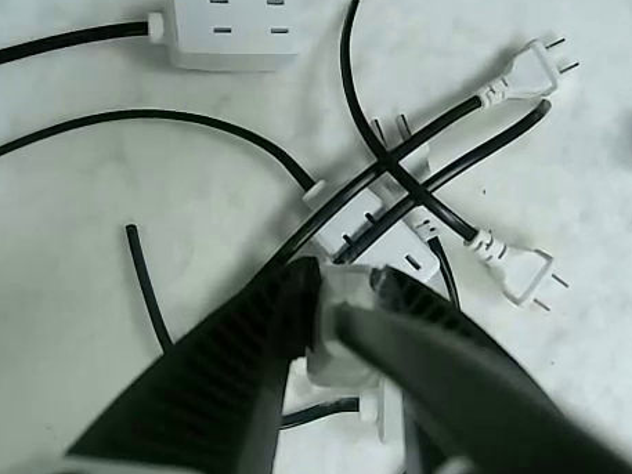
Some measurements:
Comparing pixel (118, 123) and pixel (267, 348), the more distant object is pixel (118, 123).
Measured from the camera, pixel (116, 246) is 238 mm away.
Pixel (217, 144) appears at a camera distance of 248 mm.
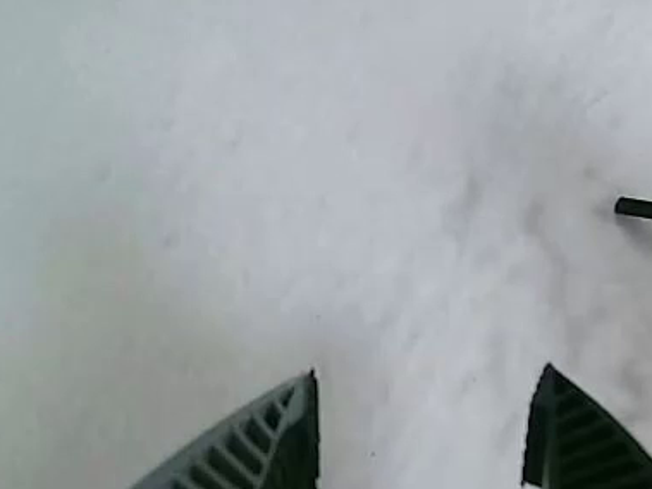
Comparing pixel (98, 286) and pixel (370, 424), the more distant object is pixel (98, 286).
Measured from the camera, pixel (166, 267) is 242 mm away.
Pixel (369, 45) appears at a camera distance of 271 mm.
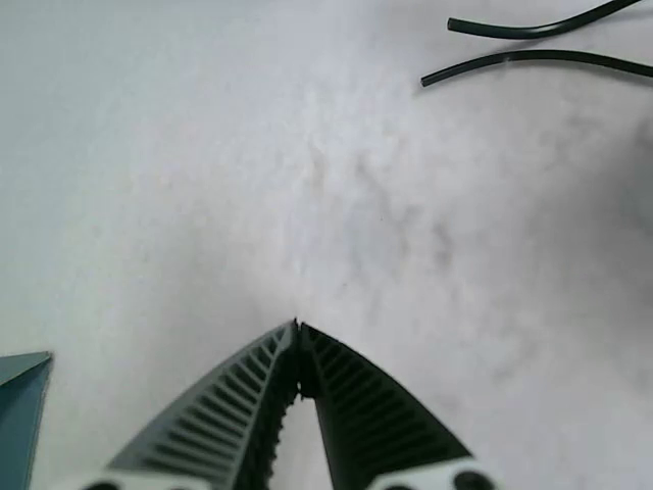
Comparing pixel (23, 113) and pixel (100, 413), the more distant object is pixel (23, 113).
Measured from the camera, pixel (398, 82) is 222 mm away.
Pixel (363, 259) appears at a camera distance of 192 mm.
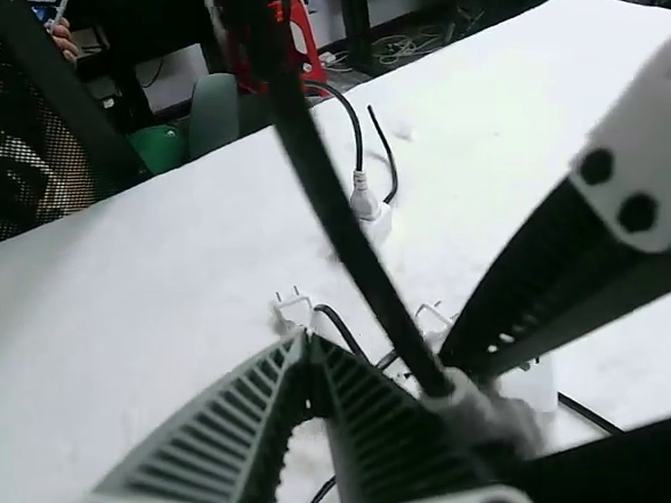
Comparing pixel (496, 346) and pixel (130, 405), the more distant object is pixel (130, 405).
Measured from the camera, pixel (210, 394) is 100 mm away.
Pixel (591, 410) appears at a camera distance of 261 mm.
